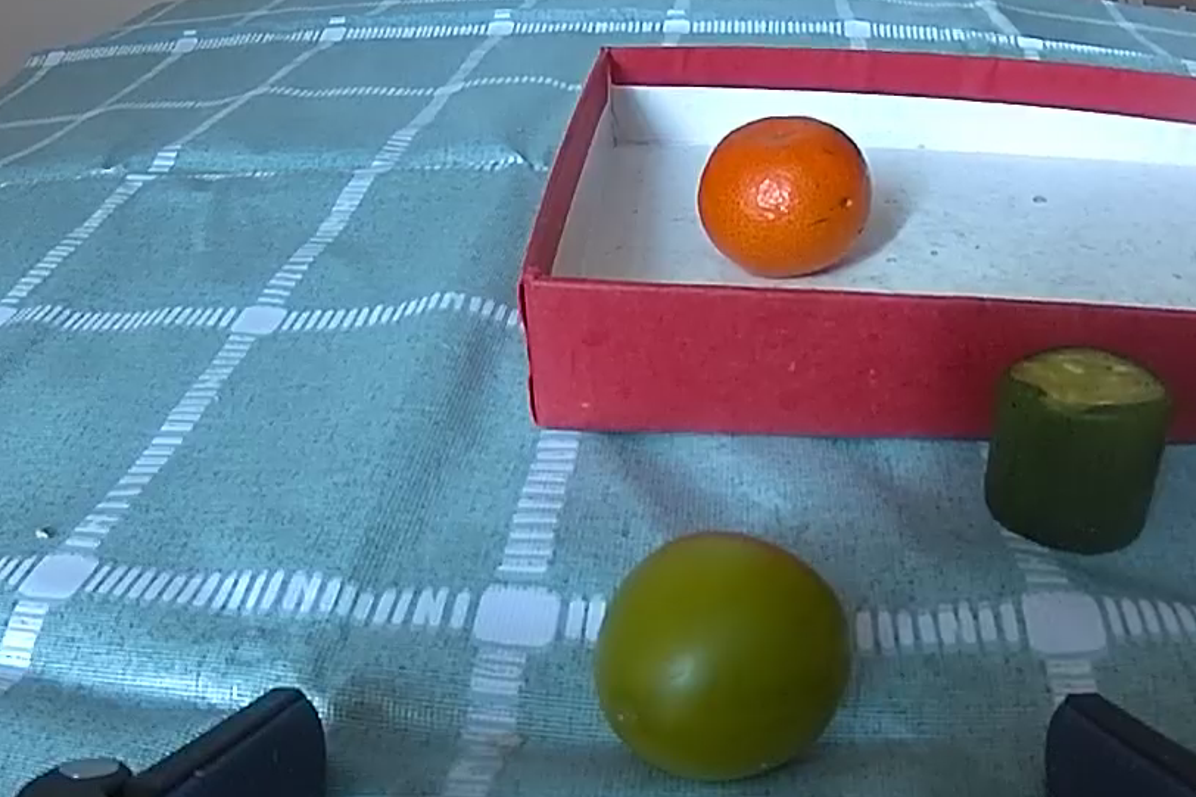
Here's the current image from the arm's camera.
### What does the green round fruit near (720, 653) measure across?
33 millimetres.

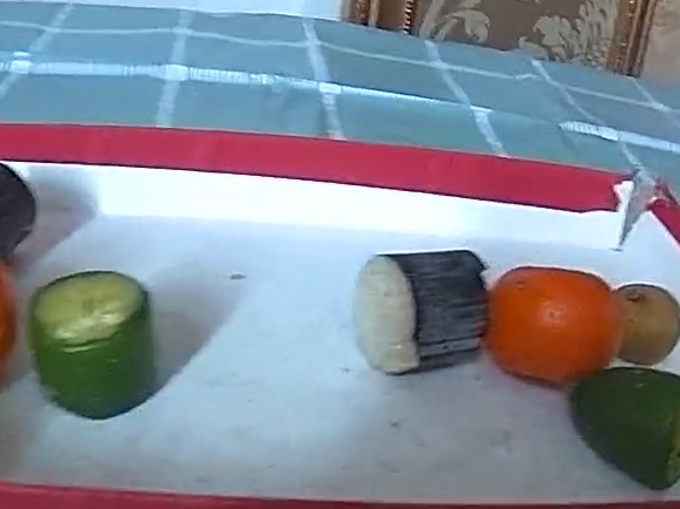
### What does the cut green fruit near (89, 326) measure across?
31 millimetres.

